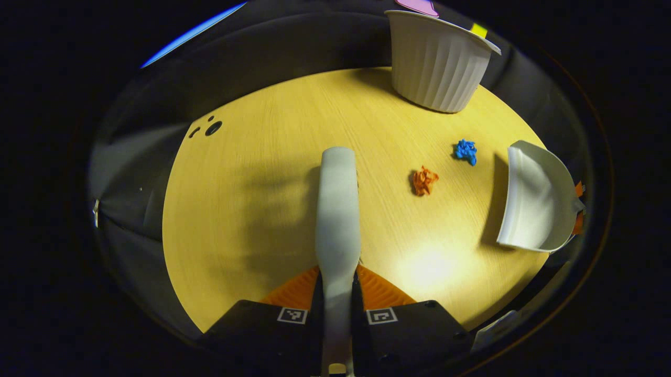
Is point x=281, y=239 less than 13 centimeters from the camera? Yes or no?
=> no
From where the camera stands, is point x=393, y=297 or point x=392, y=169 closer?
=> point x=393, y=297
Point x=413, y=76 or point x=290, y=225: which one is farther away from the camera?
=> point x=413, y=76
Using depth, how far is point x=281, y=239 from point x=438, y=97 in centimeters? Just the number.
=> 35.8
What's the spatial distance between point x=413, y=76 and point x=440, y=176 in centimeters? Just the number.
=> 21.2
